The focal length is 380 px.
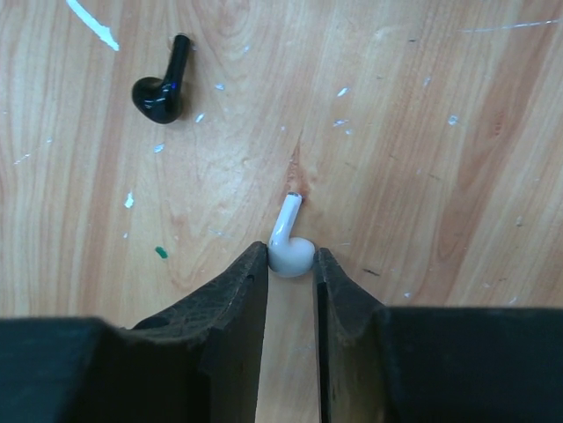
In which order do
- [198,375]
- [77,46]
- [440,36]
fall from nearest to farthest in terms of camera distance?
1. [198,375]
2. [440,36]
3. [77,46]

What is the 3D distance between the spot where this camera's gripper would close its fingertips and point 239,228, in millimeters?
23

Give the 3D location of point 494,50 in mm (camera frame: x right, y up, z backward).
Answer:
(72, 54, -121)

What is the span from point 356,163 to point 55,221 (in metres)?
0.13

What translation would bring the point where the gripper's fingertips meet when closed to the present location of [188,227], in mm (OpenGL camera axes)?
(-41, 11, -8)

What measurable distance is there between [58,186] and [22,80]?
0.04 meters

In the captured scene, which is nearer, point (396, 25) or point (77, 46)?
point (396, 25)

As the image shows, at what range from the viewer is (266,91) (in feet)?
0.45

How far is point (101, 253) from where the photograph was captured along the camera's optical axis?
0.17 meters

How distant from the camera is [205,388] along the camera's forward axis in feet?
0.21

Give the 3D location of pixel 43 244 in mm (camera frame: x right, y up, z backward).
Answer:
(-105, -15, -173)

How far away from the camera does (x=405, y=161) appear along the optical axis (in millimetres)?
136

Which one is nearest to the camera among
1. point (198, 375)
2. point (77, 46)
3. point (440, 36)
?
point (198, 375)

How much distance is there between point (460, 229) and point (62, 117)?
6.37 inches

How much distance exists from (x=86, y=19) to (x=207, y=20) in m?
0.05

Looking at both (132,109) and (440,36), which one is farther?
(132,109)

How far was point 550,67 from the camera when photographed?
4.70 inches

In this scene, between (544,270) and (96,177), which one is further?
(96,177)

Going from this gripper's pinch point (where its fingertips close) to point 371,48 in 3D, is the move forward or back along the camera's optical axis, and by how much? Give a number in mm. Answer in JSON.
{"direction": "back", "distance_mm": 21}

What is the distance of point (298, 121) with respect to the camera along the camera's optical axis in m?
0.14

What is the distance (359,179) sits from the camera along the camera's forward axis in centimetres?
14.0

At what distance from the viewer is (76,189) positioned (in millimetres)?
163

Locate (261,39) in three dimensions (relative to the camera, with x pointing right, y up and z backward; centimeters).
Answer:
(-0.7, 6.1, -13.4)

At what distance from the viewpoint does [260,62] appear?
136 millimetres

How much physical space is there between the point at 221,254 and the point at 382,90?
9.0 centimetres

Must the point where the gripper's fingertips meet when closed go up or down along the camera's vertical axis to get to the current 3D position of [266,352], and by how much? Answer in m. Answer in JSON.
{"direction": "down", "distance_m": 0.044}

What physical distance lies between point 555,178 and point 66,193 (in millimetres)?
192
